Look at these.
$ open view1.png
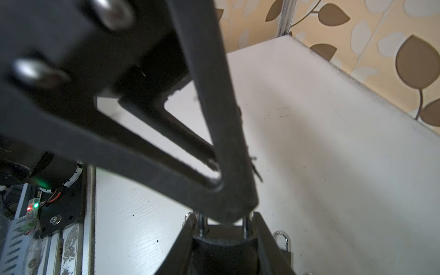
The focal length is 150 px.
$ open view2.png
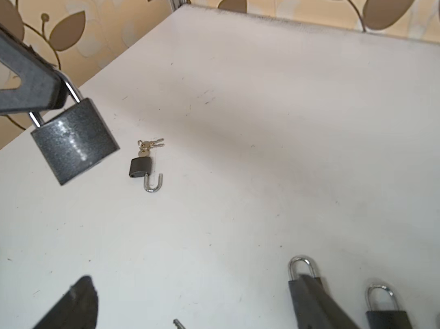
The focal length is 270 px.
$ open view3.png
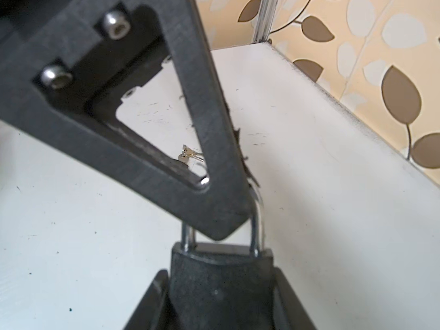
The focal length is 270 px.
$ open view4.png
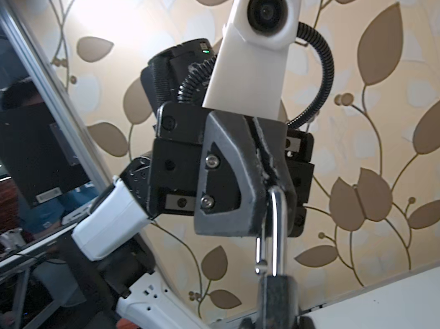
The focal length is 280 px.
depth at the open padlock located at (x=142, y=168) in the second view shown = 41.1 cm.
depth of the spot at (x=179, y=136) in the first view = 9.2 cm.
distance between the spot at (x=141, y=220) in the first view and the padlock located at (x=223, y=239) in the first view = 26.3 cm.
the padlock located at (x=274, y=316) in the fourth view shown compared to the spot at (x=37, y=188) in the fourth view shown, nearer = The padlock located at (x=274, y=316) in the fourth view shown.
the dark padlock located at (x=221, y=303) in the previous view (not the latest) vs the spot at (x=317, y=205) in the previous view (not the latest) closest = The dark padlock located at (x=221, y=303) in the previous view (not the latest).
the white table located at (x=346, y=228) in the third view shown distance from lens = 43.4 cm.
